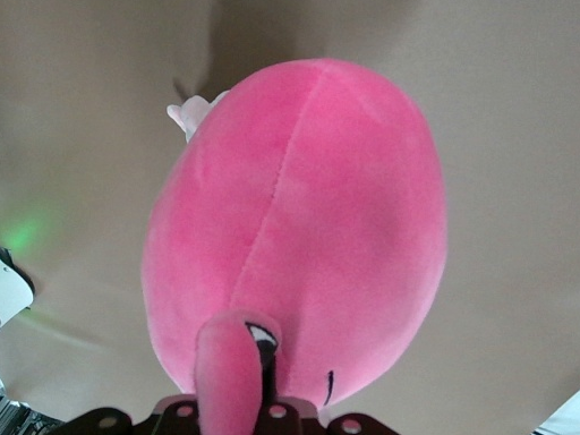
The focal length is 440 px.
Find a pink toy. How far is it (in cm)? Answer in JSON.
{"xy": [298, 221], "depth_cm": 15.7}
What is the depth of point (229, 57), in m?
0.446
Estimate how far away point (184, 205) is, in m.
0.164
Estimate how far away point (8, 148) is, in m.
0.611
